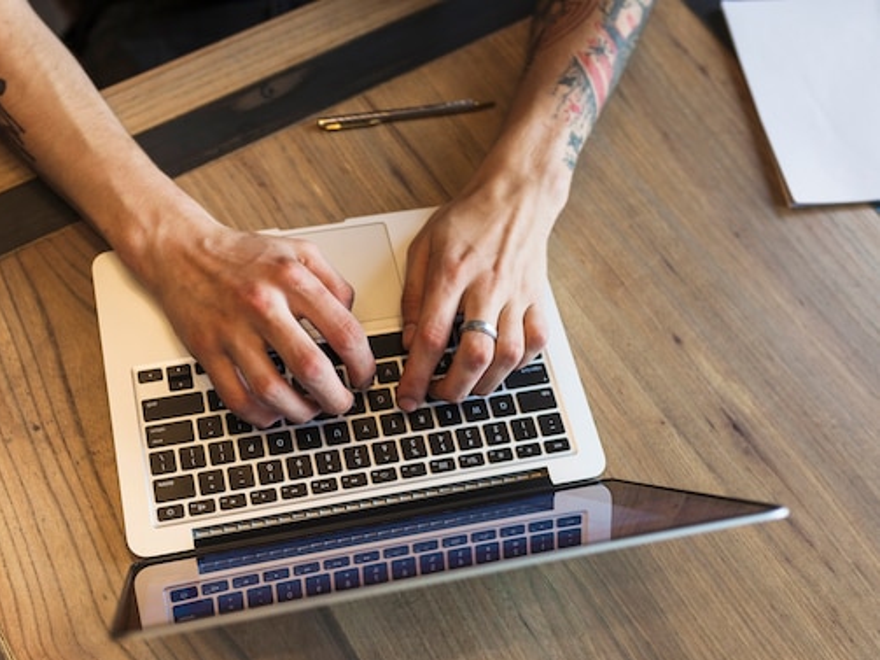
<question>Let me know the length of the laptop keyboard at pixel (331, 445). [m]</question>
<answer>0.250m.</answer>
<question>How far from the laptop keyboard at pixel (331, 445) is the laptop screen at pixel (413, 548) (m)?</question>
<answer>0.089m.</answer>
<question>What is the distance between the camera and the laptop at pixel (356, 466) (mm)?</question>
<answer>891mm.</answer>
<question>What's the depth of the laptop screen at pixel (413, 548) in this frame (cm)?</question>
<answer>84.6cm.</answer>
